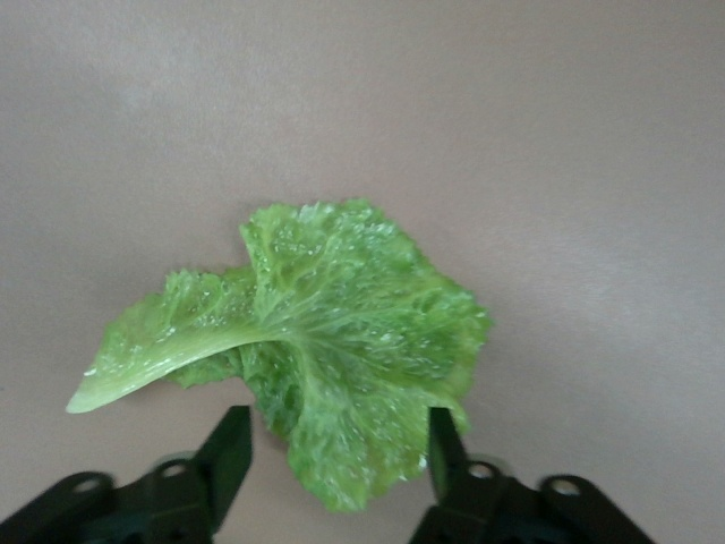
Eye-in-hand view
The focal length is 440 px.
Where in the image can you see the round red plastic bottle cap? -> I can't see the round red plastic bottle cap here.
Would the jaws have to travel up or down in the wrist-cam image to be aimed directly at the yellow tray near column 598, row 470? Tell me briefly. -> I don't see a yellow tray.
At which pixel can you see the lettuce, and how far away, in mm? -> column 340, row 336, 187mm
